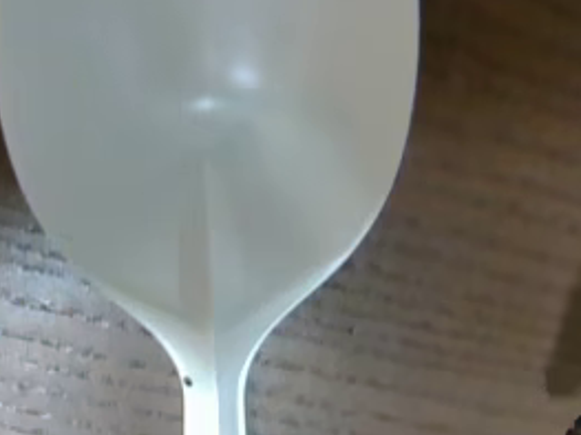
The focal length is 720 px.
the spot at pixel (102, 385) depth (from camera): 9.5 cm
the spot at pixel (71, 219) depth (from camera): 7.7 cm
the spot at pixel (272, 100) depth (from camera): 7.2 cm
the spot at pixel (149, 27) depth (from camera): 6.8 cm
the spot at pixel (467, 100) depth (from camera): 8.0 cm
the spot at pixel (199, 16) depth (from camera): 6.7 cm
